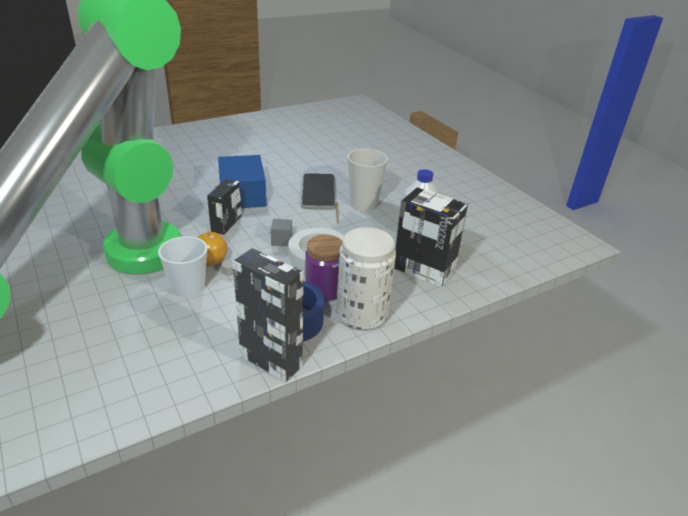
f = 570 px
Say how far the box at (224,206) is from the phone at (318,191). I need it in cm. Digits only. 24.8
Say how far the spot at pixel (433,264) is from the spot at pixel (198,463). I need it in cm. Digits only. 90.1
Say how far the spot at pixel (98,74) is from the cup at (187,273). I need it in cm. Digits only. 32.2
